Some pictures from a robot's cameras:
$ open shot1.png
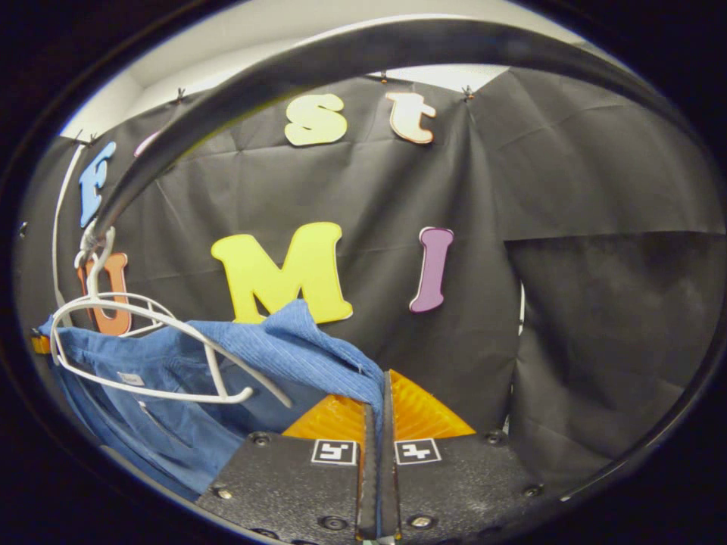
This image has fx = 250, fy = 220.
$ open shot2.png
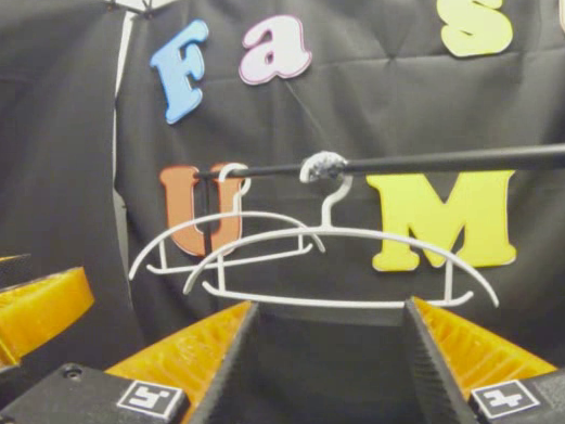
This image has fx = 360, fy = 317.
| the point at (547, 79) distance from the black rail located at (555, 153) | 71.3 centimeters |
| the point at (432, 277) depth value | 76.3 centimeters |
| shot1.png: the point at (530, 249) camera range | 59.3 centimeters |
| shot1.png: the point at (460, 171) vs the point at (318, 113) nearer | The point at (318, 113) |
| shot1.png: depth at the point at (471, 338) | 69.7 centimeters |
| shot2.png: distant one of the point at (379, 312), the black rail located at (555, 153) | The point at (379, 312) |
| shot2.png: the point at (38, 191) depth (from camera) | 78.8 centimeters |
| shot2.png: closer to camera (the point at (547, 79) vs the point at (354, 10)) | The point at (547, 79) |
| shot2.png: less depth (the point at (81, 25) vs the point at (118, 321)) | The point at (81, 25) |
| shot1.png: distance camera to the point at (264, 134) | 57.7 centimeters |
